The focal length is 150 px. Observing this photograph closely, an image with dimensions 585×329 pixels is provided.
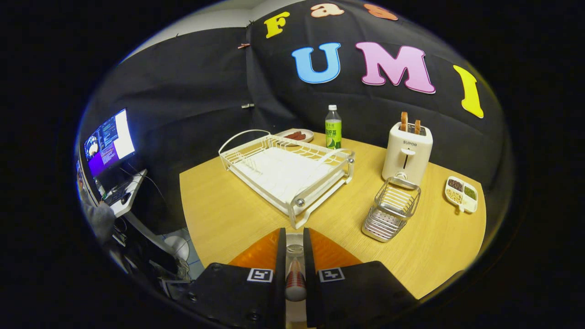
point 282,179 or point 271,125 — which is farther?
point 271,125

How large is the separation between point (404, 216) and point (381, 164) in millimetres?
342

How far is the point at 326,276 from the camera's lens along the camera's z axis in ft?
0.198

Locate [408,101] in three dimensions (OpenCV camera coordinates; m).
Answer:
(0.486, -0.346, 0.446)

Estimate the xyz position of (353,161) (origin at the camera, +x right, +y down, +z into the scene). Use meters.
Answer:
(0.149, -0.027, 0.378)

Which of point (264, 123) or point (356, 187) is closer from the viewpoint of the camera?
point (356, 187)

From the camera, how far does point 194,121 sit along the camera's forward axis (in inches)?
32.48

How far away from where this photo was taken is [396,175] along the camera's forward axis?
13.24 inches

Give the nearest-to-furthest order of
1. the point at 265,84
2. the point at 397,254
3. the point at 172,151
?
1. the point at 397,254
2. the point at 172,151
3. the point at 265,84

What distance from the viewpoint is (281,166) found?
1.686 feet

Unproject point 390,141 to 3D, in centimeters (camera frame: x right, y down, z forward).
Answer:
(24.1, -8.5, 32.3)

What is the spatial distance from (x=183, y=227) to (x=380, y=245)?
1.640m

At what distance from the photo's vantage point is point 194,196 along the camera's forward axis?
45.9 cm

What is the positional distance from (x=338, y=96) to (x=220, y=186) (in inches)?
28.94

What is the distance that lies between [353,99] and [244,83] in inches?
33.78

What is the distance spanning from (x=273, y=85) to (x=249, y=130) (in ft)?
1.505

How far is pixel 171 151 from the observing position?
78.5 cm

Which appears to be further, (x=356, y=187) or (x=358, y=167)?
(x=358, y=167)

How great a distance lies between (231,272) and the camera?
5.9cm

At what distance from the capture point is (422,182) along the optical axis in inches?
13.40

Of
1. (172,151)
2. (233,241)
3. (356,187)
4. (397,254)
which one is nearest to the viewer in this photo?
(397,254)

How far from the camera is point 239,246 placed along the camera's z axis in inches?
10.58

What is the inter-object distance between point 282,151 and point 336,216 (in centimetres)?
38.6
